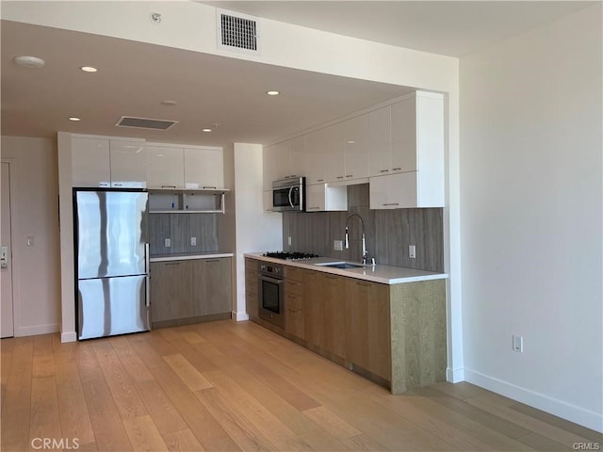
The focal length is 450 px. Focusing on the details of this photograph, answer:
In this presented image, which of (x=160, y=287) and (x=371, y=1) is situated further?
(x=160, y=287)

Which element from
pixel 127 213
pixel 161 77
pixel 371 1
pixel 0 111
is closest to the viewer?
pixel 371 1

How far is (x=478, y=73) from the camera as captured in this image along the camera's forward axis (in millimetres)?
3490

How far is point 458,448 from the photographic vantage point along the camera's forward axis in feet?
8.59

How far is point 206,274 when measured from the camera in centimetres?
586

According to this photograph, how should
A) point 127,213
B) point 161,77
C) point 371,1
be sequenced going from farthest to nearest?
point 127,213 > point 161,77 > point 371,1

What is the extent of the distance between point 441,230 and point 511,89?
3.87ft

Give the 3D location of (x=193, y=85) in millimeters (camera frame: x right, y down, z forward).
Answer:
(-794, -1037, 3279)

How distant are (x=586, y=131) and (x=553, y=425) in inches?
74.4

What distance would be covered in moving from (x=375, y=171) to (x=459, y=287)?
3.98ft

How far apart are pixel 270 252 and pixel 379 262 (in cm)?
195

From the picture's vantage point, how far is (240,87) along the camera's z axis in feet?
10.9

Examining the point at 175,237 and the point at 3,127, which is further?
the point at 175,237

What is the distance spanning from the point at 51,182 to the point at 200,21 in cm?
387

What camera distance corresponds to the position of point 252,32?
276 cm

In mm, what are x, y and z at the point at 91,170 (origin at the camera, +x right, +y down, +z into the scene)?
(-2465, -648, 5238)

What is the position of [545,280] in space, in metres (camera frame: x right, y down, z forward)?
(1.67, 0.37, 3.05)

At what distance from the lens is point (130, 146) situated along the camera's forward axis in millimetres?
5477

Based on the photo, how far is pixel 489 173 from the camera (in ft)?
11.2

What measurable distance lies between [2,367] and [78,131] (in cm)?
256

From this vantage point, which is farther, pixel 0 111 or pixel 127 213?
pixel 127 213

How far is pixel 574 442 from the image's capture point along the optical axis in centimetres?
266

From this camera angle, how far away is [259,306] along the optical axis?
18.4 feet
